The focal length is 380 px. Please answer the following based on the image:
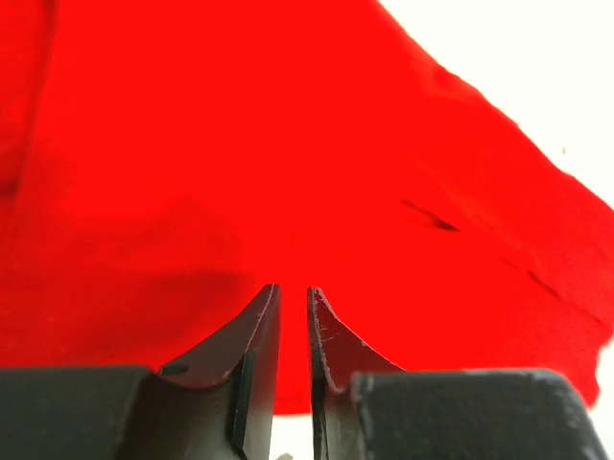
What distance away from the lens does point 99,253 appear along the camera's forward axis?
15.2cm

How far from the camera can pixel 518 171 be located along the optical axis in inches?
11.23

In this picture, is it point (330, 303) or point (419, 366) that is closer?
point (330, 303)

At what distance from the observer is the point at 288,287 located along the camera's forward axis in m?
0.20

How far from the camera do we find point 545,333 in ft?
1.14

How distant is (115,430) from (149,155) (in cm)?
14.3

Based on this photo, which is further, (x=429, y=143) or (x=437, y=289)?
(x=437, y=289)

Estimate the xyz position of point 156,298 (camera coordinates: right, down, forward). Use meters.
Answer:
(-0.070, 0.029, 0.167)

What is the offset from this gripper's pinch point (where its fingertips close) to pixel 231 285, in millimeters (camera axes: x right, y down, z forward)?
(-32, 1, 37)

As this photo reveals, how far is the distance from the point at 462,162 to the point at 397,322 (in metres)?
0.12

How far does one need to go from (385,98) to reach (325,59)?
0.130 feet

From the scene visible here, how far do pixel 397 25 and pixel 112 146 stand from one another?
0.15 meters

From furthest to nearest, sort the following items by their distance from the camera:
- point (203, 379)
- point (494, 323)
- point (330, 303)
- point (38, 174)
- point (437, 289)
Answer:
point (494, 323)
point (437, 289)
point (330, 303)
point (38, 174)
point (203, 379)

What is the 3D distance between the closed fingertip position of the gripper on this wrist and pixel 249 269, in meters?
0.05

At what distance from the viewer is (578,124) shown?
0.33m

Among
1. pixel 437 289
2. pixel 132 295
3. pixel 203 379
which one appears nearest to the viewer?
pixel 203 379

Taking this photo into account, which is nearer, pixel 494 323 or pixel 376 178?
pixel 376 178

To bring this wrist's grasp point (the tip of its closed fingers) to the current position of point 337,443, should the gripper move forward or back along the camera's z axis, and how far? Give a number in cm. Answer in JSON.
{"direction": "back", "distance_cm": 9.7}

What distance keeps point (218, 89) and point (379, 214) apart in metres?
0.11

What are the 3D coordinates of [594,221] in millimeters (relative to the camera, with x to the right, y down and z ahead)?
(275, -11, 361)

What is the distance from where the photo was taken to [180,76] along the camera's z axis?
15.5cm

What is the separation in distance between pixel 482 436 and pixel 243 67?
6.75 inches

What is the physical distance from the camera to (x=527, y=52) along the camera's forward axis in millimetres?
283

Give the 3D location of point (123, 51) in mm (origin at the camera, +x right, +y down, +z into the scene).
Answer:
(-73, -70, 143)

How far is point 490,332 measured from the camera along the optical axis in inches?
11.99

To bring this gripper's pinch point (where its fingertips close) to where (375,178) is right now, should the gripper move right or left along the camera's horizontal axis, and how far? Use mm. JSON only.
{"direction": "right", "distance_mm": 44}

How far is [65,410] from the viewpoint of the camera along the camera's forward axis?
0.03 m
